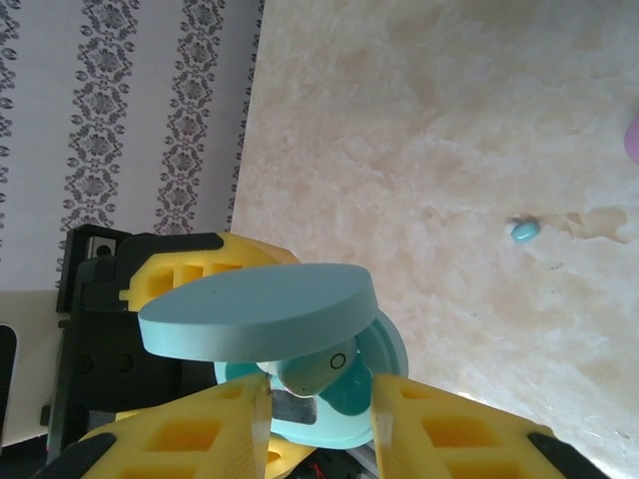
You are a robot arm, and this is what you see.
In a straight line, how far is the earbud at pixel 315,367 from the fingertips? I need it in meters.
0.007 meters
